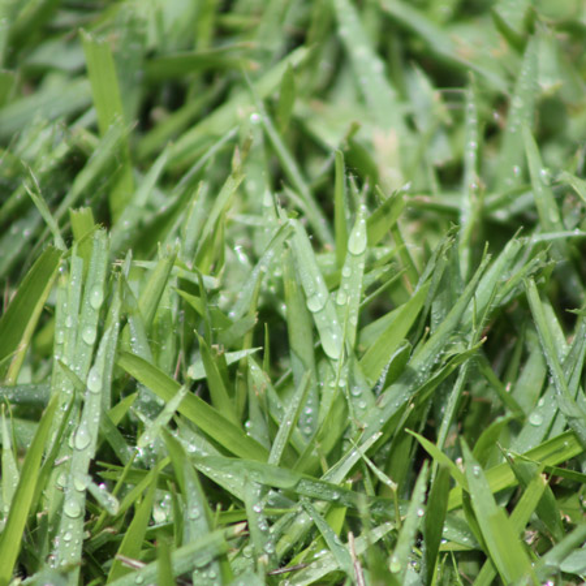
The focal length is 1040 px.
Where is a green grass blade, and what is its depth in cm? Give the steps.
Position in the image: (193, 408)
Edges: (120, 356), (265, 459)
Size in the image = √((265 - 120)² + (459 - 356)²) = 178 px
Physical size ≈ 2.6 cm
Depth = focal length · physical size / size in the image = 1040 · 2.6 / 178 = 15.2 cm
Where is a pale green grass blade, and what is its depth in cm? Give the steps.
Position in the image: (108, 111)
Edges: (87, 33), (125, 206)
Size in the image = √((125 - 87)² + (206 - 33)²) = 177 px
Physical size ≈ 3.3 cm
Depth = focal length · physical size / size in the image = 1040 · 3.3 / 177 = 19.4 cm
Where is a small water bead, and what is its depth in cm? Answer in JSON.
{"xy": [358, 237], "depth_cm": 16.4}
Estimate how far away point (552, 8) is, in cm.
21.3
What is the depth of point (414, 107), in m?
0.213
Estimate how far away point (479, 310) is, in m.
0.164
